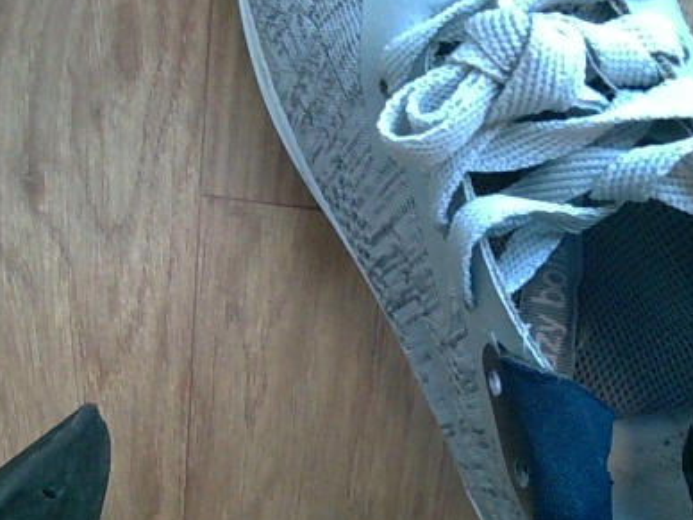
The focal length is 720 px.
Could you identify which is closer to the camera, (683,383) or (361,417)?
(683,383)

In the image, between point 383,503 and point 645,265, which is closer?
point 645,265

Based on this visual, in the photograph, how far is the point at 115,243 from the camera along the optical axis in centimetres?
21.6

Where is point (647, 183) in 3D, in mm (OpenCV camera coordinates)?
(43, -11, 103)

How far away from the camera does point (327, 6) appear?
14.3cm

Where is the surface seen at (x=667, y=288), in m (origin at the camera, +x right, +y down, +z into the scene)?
(0.064, 0.006, 0.142)

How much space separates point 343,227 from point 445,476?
10.0 cm

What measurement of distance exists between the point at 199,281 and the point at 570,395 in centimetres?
13.7

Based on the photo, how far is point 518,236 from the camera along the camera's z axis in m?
0.118

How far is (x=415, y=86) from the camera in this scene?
4.32 inches

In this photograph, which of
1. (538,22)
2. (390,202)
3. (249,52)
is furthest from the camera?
(249,52)

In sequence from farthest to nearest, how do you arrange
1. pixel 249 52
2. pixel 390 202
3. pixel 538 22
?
pixel 249 52 > pixel 390 202 > pixel 538 22

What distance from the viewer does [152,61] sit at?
0.665 ft

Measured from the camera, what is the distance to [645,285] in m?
0.148

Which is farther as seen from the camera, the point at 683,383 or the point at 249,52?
the point at 249,52

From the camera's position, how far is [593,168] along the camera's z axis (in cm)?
11.1

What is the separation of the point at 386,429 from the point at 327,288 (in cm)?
5.0

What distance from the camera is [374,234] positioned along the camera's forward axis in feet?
0.501

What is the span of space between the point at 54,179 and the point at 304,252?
78 millimetres

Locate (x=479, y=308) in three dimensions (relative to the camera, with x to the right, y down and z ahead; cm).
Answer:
(2.1, 0.8, 11.6)

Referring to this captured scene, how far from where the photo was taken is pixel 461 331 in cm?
12.5

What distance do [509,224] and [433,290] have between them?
0.95 inches
